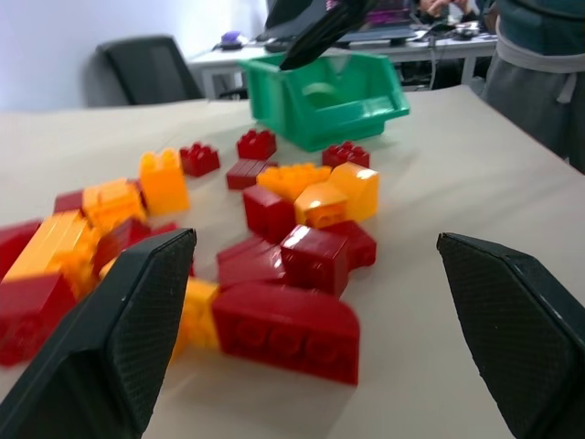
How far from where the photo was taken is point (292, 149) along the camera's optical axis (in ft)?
1.357

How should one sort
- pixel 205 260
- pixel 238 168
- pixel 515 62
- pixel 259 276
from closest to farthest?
pixel 259 276
pixel 205 260
pixel 238 168
pixel 515 62

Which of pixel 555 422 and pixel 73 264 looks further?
pixel 73 264

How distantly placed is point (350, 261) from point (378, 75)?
0.310 meters

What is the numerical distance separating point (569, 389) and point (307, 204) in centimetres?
18.0

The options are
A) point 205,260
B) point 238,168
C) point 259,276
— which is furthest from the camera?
point 238,168

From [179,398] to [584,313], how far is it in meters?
0.148

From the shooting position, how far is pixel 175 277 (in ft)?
0.284

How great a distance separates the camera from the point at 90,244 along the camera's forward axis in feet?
0.688

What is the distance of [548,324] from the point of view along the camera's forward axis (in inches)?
2.44

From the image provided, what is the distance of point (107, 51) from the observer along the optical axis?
90.2 centimetres

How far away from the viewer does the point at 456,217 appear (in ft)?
0.879

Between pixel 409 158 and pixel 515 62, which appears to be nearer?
pixel 409 158

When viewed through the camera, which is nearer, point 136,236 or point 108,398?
point 108,398

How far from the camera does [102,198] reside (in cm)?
25.0

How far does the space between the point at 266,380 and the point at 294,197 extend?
0.129m

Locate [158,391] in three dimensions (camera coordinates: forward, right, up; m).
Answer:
(0.074, -0.028, -0.035)

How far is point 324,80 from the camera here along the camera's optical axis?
51.7cm

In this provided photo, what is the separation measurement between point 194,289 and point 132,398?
10.5 centimetres

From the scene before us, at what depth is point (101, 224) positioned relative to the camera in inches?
9.61

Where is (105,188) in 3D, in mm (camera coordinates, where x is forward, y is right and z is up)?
(262, -137, 24)

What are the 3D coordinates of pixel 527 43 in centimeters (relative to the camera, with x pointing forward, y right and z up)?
(86.4, 57.2, 43.3)

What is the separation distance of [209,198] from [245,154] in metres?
0.089
